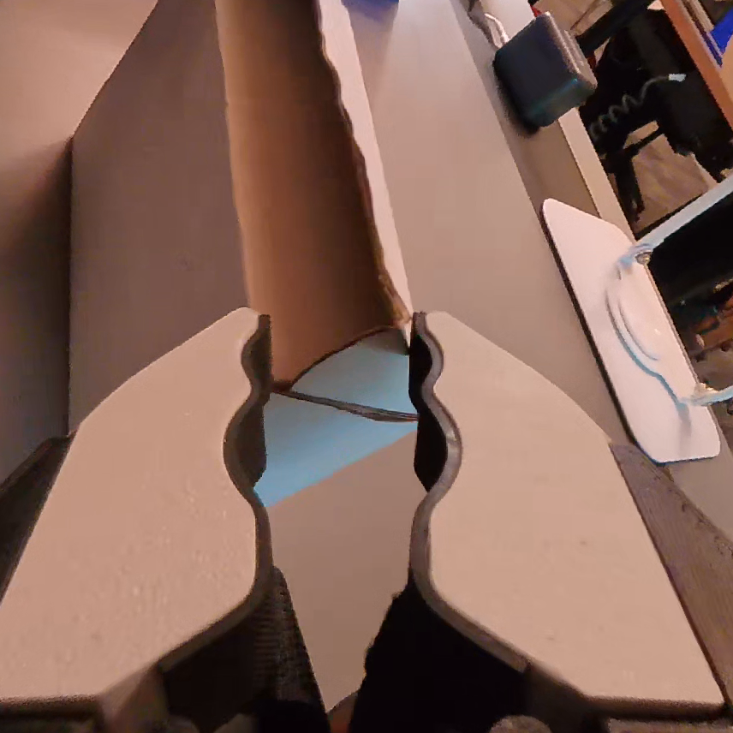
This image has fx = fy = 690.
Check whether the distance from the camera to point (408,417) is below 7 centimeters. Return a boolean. False
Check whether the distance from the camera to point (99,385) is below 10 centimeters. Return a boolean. False
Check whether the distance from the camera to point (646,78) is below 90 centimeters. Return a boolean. False
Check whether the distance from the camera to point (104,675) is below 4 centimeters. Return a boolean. False
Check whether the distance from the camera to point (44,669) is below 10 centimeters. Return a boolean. True
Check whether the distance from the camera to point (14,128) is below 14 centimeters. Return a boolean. False
